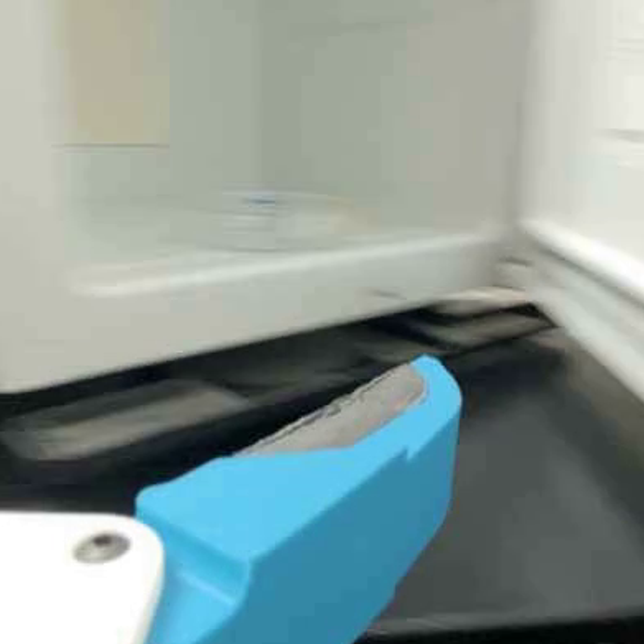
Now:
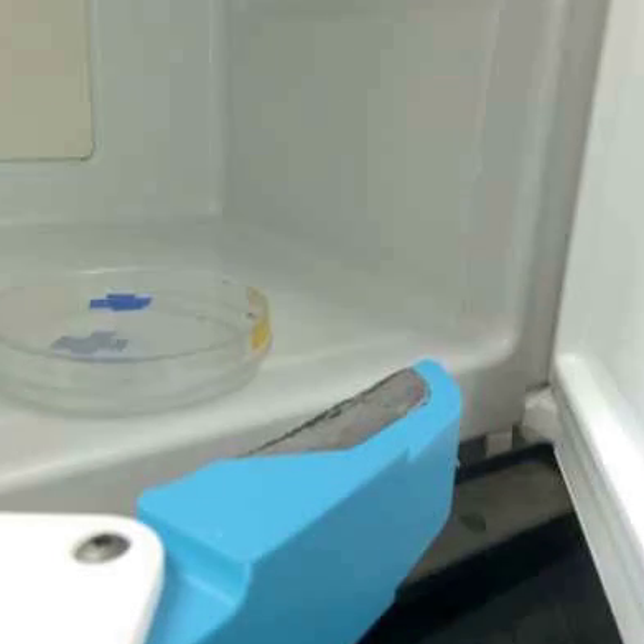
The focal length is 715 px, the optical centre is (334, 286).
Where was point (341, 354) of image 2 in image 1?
[387, 236]
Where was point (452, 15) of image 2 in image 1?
[441, 26]
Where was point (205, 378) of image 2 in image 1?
[318, 234]
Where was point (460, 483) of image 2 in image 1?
[463, 319]
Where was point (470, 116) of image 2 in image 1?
[456, 89]
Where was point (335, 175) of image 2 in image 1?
[355, 143]
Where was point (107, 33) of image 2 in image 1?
[176, 49]
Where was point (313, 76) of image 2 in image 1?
[336, 75]
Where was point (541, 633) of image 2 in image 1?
[522, 379]
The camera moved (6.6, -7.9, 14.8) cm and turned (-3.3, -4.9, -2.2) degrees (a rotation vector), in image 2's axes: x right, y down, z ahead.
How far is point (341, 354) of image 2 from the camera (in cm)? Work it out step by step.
Match in image 1: (387, 236)
Lens distortion: small
With the camera's turn undone = (387, 236) rotated by (3.3, 4.9, 2.2) degrees = (452, 197)
Shift in y = 197 - 354 = -157 px
Pixels from centre = 197 - 286 = -89 px
Depth = (focal length * move down - pixels from centre * move ahead) / shift = (715 * (-7.9) - (-89) * 14.8) / (-157) = (-5648.5 - (-1317.2)) / (-157) = -4331.3 / (-157) = 27.6 cm
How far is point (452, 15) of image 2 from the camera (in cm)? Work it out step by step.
Match in image 1: (441, 26)
Lens distortion: small
With the camera's turn undone = (441, 26) rotated by (3.3, 4.9, 2.2) degrees = (519, -21)
Shift in x = 519 - 452 = 67 px
Pixels from centre = 519 - 334 = 185 px
Depth = (focal length * move right - pixels from centre * move ahead) / shift = (715 * 6.6 - 185 * 14.8) / 67 = (4719 - 2738) / 67 = 1981 / 67 = 29.6 cm
